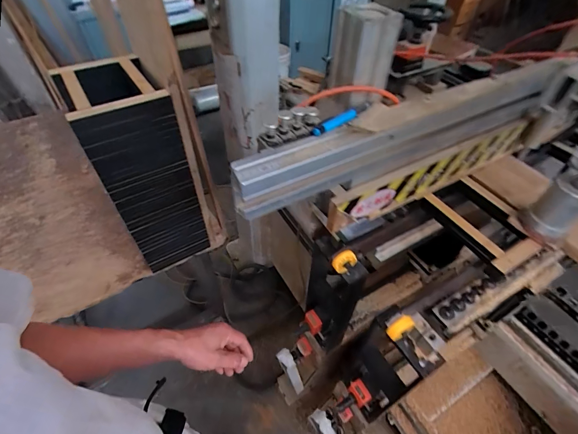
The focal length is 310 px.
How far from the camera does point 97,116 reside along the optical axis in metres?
0.573

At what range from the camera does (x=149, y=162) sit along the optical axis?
70.1 centimetres

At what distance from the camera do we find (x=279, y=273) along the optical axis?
1.673 m

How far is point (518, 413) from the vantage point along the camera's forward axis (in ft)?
4.527

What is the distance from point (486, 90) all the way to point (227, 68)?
0.766 meters

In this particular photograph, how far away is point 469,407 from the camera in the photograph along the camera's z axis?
1371 millimetres

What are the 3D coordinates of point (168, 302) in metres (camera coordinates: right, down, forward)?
(-0.661, 0.469, 1.724)

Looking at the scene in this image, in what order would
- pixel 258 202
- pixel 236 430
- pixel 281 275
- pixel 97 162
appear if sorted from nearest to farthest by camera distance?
pixel 258 202 < pixel 97 162 < pixel 236 430 < pixel 281 275

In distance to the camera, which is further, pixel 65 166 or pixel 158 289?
pixel 158 289

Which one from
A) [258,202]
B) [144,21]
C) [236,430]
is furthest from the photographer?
[236,430]

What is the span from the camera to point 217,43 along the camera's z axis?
1062 mm

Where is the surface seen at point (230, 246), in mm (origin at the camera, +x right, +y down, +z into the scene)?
(-364, 186, 1971)

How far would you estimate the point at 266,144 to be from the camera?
1.407ft

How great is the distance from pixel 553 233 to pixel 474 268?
15.3 centimetres

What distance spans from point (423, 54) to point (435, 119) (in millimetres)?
388

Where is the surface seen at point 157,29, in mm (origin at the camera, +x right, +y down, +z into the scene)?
(-244, -347, 580)

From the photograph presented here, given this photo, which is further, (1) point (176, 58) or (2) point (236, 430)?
(2) point (236, 430)

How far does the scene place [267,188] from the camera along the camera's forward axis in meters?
0.415

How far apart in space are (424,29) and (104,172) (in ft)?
2.713

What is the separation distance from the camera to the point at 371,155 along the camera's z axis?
492 mm

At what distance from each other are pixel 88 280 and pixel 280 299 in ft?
3.049

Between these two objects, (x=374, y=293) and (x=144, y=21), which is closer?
(x=144, y=21)

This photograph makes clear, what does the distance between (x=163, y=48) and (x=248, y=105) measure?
0.492 meters
